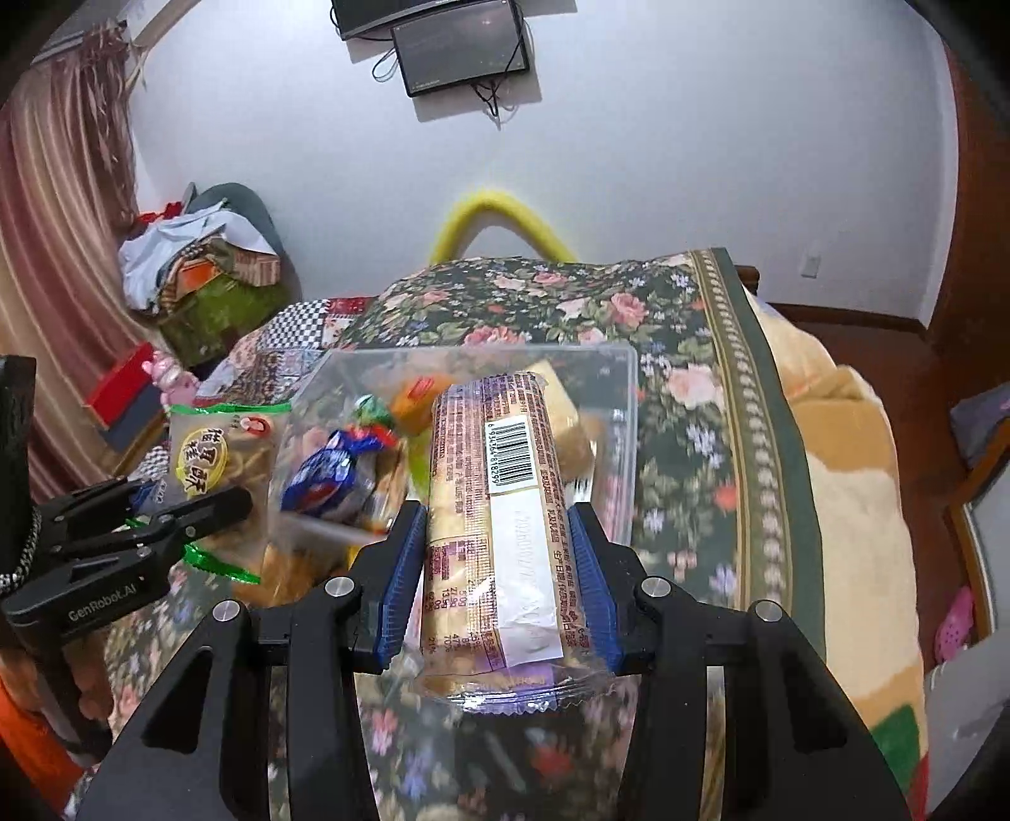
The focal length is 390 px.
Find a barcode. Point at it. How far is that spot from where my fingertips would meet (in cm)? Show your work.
Where the fingertips would meet: pixel (496, 526), depth: about 12.9 cm
Barcode: pixel (510, 454), depth: about 12.1 cm
Ahead = object depth - fingertip depth = 12.1 - 12.9 = -0.8 cm
Right of the fingertips: about 0.4 cm
Down from the fingertips: about -2.6 cm
Distance = sqrt(ahead^2 + right^2 + down^2) = sqrt((-0.8)^2 + 0.4^2 + (-2.6)^2) = 2.7 cm
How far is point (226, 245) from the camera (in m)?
1.096
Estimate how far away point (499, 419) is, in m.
0.133
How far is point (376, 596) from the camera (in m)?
0.074
